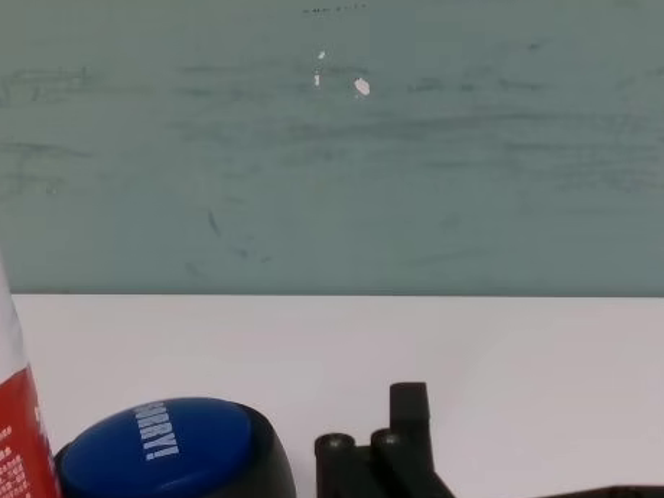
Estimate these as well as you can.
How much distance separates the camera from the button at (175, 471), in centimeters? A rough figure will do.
It's 28 cm away.
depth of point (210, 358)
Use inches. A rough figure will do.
18 in, roughly.
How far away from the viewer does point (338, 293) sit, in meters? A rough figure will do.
About 0.53 m from the camera.
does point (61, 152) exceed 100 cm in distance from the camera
nope
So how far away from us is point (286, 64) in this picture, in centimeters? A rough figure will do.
Approximately 49 cm.
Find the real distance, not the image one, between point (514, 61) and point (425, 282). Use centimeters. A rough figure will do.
Estimated: 14 cm.
